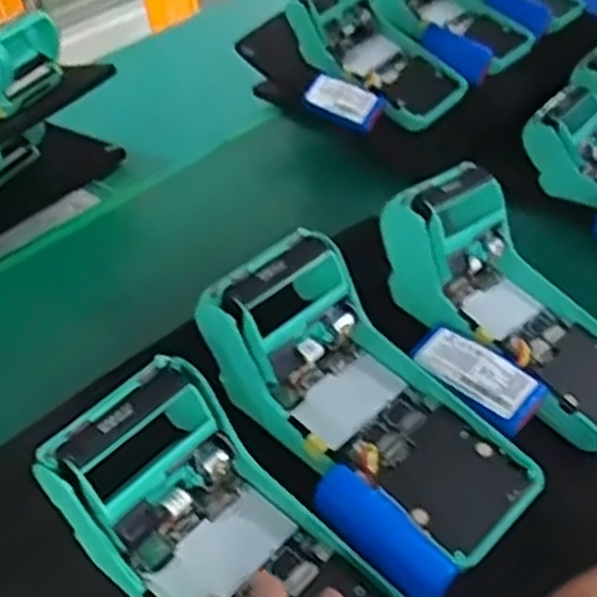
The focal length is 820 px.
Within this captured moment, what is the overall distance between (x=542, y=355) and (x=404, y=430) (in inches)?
4.20

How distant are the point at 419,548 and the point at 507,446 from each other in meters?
0.08

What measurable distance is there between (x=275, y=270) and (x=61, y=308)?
0.60 metres

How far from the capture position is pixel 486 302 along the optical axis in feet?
1.60

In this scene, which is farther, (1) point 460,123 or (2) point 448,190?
(1) point 460,123

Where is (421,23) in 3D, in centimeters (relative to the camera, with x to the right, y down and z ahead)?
(11.8, -26.3, 81.2)

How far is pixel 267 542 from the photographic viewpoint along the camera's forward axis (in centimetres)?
35.2

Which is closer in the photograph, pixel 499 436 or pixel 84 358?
pixel 499 436

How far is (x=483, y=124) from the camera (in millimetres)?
782

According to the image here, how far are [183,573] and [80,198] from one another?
50.4cm

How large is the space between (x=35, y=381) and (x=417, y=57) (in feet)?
1.75

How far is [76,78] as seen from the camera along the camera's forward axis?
2.457ft

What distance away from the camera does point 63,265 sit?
91.7cm

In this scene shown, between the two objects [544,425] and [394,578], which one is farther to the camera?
[544,425]

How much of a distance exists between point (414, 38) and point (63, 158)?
36.1 centimetres

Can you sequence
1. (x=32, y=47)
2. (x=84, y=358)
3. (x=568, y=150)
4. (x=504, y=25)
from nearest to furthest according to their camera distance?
(x=568, y=150)
(x=32, y=47)
(x=504, y=25)
(x=84, y=358)

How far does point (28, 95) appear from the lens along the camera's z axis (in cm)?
70.9

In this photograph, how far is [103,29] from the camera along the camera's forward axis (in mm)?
2559

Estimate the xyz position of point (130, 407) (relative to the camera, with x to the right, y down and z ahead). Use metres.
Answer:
(-0.068, 0.044, 0.328)

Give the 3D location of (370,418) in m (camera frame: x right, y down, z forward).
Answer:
(0.036, 0.059, 0.403)

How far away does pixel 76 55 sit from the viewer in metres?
2.48

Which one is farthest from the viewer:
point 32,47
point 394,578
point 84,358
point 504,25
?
point 84,358

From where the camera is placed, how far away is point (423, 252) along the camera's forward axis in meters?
0.45
